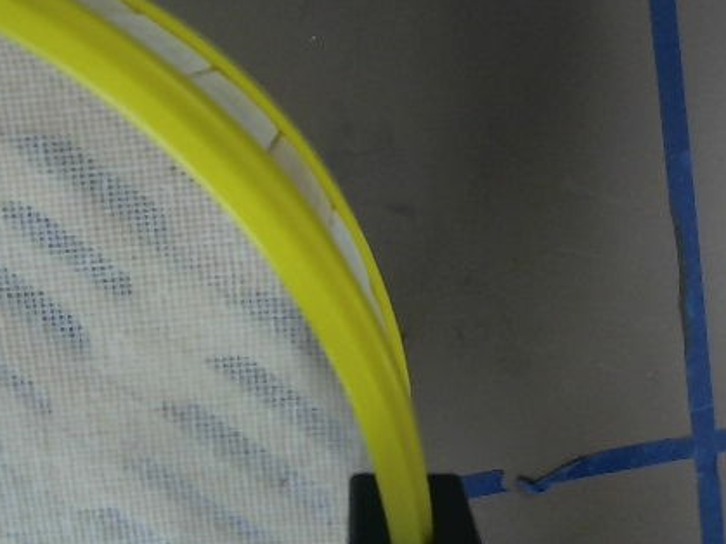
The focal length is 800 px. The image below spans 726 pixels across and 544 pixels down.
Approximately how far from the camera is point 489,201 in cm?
30.0

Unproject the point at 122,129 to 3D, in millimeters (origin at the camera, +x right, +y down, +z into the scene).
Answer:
(-42, -25, 137)

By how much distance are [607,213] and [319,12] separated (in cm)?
13.1

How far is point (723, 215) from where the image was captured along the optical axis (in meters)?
0.308

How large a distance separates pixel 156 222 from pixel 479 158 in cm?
17.7

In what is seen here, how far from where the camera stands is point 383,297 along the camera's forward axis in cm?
18.9

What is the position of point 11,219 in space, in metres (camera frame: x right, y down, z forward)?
(-0.063, -0.009, 0.142)

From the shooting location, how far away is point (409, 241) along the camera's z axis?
0.986ft

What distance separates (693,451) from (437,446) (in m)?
0.104

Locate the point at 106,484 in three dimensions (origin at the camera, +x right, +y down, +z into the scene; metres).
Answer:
(-0.050, 0.041, 0.157)

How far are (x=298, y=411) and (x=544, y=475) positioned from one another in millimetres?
199

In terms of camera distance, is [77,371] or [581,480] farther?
[581,480]

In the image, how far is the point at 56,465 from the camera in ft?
0.511

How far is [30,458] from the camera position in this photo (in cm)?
15.5

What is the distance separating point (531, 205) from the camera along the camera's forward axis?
301mm

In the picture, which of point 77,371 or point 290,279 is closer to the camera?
point 290,279

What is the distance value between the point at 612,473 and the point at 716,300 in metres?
0.080

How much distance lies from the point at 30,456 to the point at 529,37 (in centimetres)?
22.0

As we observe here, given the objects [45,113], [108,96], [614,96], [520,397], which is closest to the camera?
[108,96]

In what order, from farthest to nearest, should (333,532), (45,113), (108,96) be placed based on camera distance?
(333,532)
(45,113)
(108,96)

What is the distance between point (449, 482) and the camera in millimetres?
156

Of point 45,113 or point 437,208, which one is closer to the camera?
point 45,113

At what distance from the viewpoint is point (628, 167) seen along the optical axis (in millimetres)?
301
